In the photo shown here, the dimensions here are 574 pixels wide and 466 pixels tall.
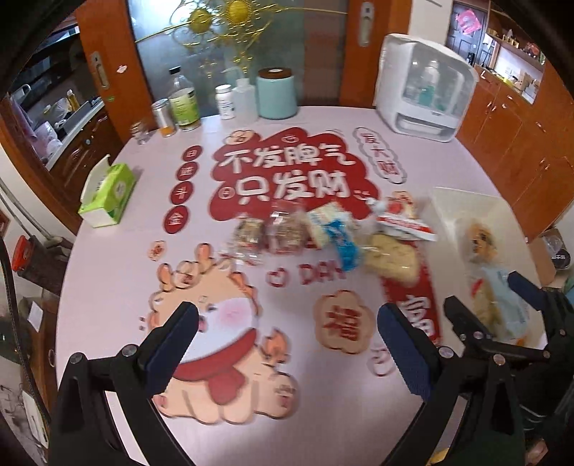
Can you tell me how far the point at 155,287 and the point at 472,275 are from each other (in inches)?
21.20

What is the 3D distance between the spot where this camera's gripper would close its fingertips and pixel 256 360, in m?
0.167

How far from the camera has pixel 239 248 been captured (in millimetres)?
309

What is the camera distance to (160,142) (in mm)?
505

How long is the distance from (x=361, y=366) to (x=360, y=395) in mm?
41

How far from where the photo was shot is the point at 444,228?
0.248 m

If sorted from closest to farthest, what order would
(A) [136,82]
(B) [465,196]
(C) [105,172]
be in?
(B) [465,196] < (C) [105,172] < (A) [136,82]

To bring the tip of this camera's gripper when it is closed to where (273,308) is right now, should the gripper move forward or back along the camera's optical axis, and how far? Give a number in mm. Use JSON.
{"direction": "forward", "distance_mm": 152}

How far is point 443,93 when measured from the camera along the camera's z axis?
1.220 ft

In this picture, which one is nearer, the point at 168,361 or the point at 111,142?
the point at 168,361

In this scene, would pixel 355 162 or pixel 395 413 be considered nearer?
pixel 395 413

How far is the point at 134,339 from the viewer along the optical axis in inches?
9.91

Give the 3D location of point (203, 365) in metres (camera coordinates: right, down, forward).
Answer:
(-0.107, 0.160, 0.242)

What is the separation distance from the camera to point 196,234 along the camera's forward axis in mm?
344

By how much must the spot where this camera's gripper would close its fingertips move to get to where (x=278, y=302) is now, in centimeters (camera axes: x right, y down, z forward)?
(-0.9, 4.4, 15.7)

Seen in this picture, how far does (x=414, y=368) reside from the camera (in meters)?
0.066

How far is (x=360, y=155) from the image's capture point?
0.443 m

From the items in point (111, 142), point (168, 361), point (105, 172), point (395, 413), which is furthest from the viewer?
point (111, 142)

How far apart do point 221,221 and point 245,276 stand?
10.8 centimetres

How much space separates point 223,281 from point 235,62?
1.900 feet

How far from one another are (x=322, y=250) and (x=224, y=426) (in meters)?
0.288

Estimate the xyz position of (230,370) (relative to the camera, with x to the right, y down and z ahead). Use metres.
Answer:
(-0.070, 0.162, 0.240)

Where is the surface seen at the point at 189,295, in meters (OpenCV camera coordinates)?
(-0.137, 0.076, 0.291)

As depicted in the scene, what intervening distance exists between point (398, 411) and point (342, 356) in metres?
0.122

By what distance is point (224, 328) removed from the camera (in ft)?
0.881

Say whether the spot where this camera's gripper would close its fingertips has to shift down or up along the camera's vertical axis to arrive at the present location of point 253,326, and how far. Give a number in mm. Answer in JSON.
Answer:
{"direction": "down", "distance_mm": 73}

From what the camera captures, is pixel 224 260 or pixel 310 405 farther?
pixel 224 260
